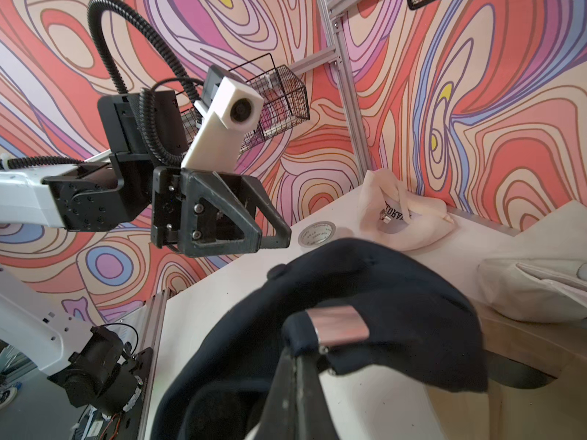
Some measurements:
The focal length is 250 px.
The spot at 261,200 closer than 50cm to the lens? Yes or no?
Yes
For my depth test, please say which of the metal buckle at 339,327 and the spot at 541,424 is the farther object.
The spot at 541,424
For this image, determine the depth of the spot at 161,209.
20cm
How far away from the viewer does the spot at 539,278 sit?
29cm
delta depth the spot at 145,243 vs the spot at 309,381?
62cm
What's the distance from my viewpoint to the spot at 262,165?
74cm
